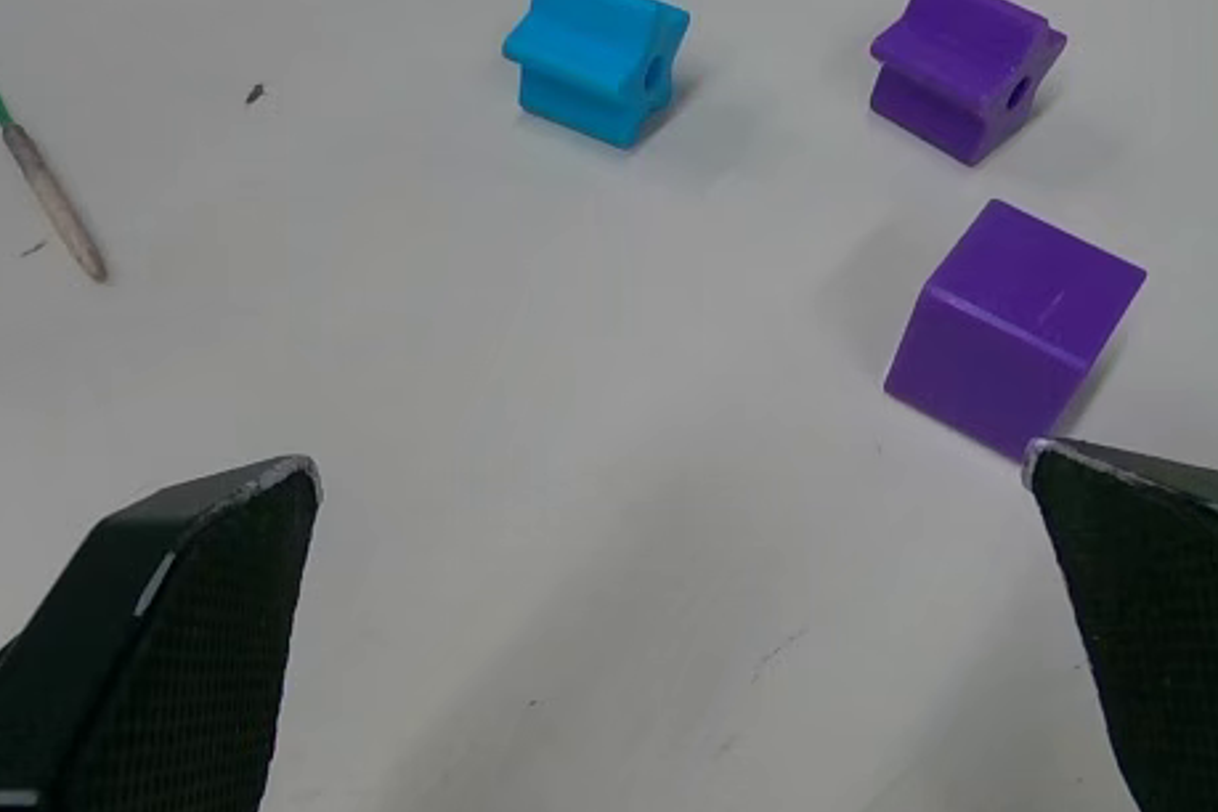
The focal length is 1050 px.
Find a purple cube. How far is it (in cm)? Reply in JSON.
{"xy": [1015, 319], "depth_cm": 16.9}
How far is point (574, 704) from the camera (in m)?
0.156
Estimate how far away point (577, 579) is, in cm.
16.9
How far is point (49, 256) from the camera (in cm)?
21.5
